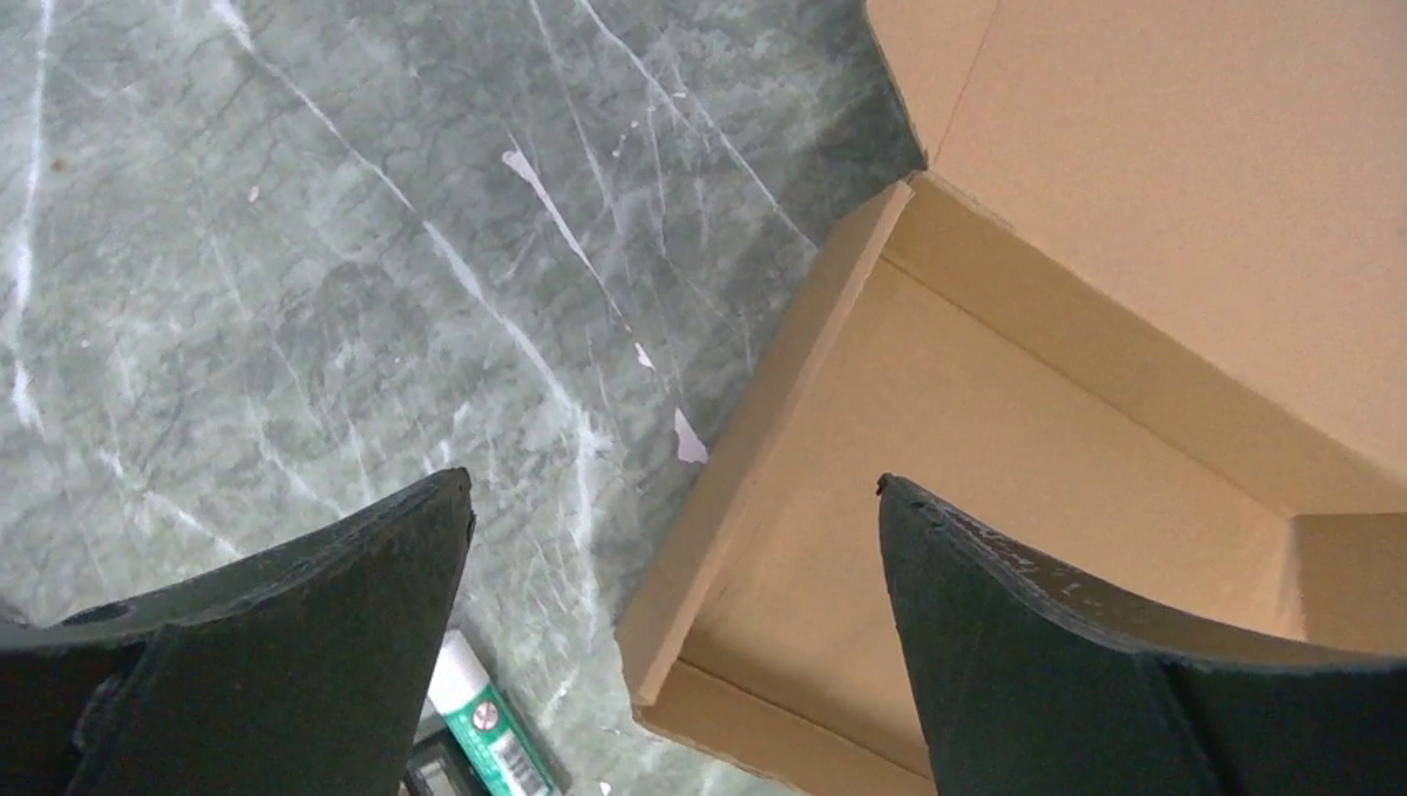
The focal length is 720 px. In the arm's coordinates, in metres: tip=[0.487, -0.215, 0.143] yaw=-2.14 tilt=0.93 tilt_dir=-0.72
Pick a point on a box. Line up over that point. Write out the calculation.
Box: pixel (1097, 315)
Where the gripper would land: (621, 455)
Gap right in the image ~ 0.165 m
Gap up in the image ~ 0.052 m
Image right, in the arm's axes = (cos(yaw), sin(yaw)) = (cos(-2.14), sin(-2.14)) = (-0.539, -0.842)
Image up, in the arm's axes = (-sin(yaw), cos(yaw)) = (0.842, -0.539)
Move = gap right * image right + gap up * image up = 0.165 * (-0.539, -0.842) + 0.052 * (0.842, -0.539) = (-0.045, -0.167) m
Target = tip + move = (0.487, -0.215) + (-0.045, -0.167) = (0.442, -0.382) m
Length of the move = sqrt((-0.045)**2 + (-0.167)**2) = 0.173 m
Already lined up (within 0.02 m)? 0.173 >= 0.02, so no
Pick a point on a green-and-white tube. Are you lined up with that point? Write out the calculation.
Green-and-white tube: pixel (467, 700)
Where the gripper would land: (621, 455)
Gap right in the image ~ -0.052 m
Gap up in the image ~ -0.083 m
Image right, in the arm's axes = (cos(yaw), sin(yaw)) = (cos(-2.14), sin(-2.14)) = (-0.539, -0.842)
Image up, in the arm's axes = (-sin(yaw), cos(yaw)) = (0.842, -0.539)
Move = gap right * image right + gap up * image up = -0.052 * (-0.539, -0.842) + (-0.083) * (0.842, -0.539) = (-0.042, 0.089) m
Target = tip + move = (0.487, -0.215) + (-0.042, 0.089) = (0.445, -0.126) m
Length of the move = sqrt((-0.042)**2 + 0.089**2) = 0.098 m
Lined up (within 0.02 m)? 0.098 >= 0.02, so no
